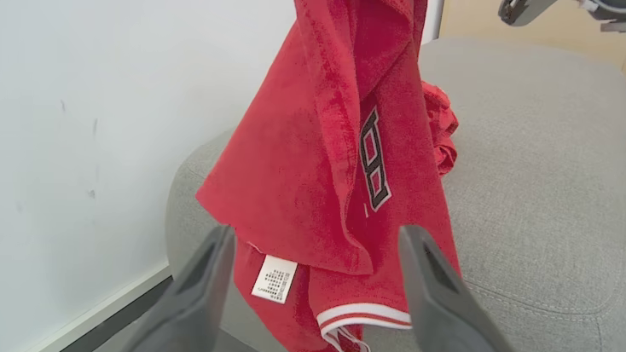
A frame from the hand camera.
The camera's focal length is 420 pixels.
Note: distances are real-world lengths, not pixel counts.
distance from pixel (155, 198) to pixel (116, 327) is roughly 22.5 centimetres
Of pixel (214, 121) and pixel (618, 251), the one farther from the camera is pixel (214, 121).
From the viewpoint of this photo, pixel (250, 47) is 77.7 centimetres away.
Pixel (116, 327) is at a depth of 65.7 centimetres.
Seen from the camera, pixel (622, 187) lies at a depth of 50.6 centimetres.
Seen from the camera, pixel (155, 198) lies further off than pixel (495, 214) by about 27.9 centimetres.
